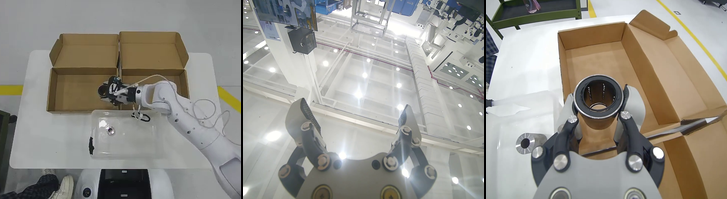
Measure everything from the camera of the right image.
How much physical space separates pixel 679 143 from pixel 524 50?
0.520 metres

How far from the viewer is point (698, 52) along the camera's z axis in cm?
117.3

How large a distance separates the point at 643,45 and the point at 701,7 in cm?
281.8

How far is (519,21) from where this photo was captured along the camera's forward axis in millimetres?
594

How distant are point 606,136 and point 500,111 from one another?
0.754 feet

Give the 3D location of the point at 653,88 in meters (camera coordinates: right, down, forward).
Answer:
(0.114, -0.026, 0.245)

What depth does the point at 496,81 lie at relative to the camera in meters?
0.274

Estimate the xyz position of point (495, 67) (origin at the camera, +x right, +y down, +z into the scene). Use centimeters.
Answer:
(-37.2, -10.7, 29.1)

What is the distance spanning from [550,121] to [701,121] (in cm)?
32.2

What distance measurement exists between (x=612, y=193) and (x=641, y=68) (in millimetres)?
275

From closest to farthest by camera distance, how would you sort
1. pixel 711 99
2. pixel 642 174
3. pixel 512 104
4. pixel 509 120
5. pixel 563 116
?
pixel 642 174, pixel 563 116, pixel 512 104, pixel 509 120, pixel 711 99

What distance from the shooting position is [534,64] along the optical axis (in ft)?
0.988

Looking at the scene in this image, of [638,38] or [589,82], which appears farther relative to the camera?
[638,38]

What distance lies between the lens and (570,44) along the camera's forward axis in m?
0.312

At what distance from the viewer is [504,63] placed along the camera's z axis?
29.8 cm

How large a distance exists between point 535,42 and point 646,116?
0.446m

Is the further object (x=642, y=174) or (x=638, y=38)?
(x=638, y=38)

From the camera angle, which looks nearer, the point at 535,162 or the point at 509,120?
the point at 535,162

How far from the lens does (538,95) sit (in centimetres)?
16.6

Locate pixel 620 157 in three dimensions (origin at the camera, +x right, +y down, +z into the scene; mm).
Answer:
(9, 36, 63)

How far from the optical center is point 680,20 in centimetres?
141.5

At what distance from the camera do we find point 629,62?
31.6cm

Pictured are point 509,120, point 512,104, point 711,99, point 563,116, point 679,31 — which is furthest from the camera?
point 679,31
